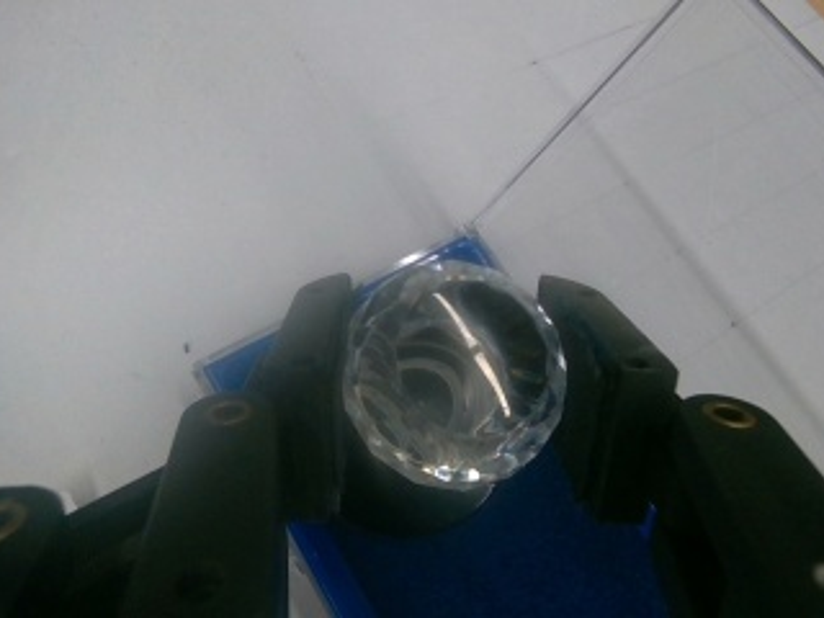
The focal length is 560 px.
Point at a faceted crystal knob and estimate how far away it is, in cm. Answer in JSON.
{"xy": [454, 377], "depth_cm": 8.9}
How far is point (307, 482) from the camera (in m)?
0.080
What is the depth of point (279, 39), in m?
0.197
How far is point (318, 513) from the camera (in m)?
0.081
